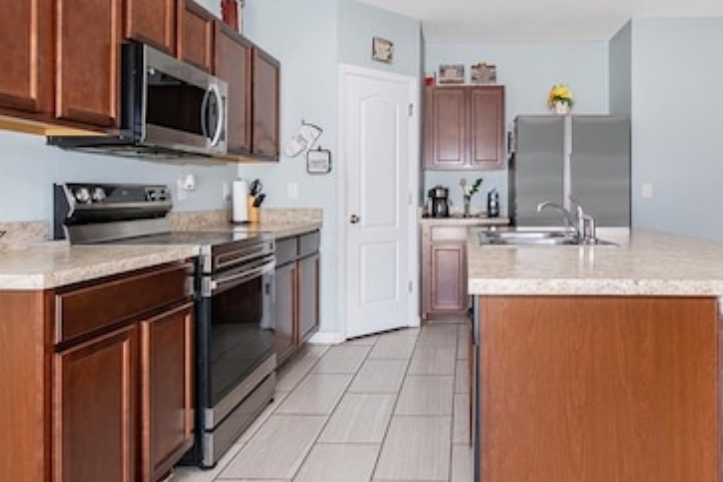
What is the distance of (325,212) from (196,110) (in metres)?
1.74

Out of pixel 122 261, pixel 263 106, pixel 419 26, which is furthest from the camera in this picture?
pixel 419 26

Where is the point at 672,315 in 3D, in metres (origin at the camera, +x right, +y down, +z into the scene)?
(0.78, 0.19, 1.55)

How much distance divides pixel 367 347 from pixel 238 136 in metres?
1.77

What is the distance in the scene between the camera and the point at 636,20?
194 inches

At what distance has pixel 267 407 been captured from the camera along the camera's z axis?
3.47 meters

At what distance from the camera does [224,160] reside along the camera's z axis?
14.2 ft

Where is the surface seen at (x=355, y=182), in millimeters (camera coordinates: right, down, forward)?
(-34, -448, 4808)

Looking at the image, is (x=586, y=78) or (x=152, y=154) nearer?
(x=152, y=154)

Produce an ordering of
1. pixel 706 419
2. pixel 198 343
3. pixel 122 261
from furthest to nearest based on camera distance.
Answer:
pixel 198 343
pixel 122 261
pixel 706 419

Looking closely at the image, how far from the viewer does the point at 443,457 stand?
109 inches

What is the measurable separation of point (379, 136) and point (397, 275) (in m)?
1.12

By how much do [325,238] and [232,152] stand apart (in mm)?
1125

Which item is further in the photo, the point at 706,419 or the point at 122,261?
the point at 122,261

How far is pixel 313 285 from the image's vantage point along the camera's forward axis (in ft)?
14.8

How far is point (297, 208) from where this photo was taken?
475cm

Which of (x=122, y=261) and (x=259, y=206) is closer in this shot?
(x=122, y=261)

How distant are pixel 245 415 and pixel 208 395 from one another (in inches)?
18.3

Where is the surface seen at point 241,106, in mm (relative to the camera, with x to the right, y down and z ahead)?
(-714, -825, 3939)

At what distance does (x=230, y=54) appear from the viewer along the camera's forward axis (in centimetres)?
371

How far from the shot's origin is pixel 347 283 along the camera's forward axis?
15.8 ft

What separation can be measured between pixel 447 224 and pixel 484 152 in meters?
0.87

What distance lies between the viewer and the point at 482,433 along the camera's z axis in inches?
64.7
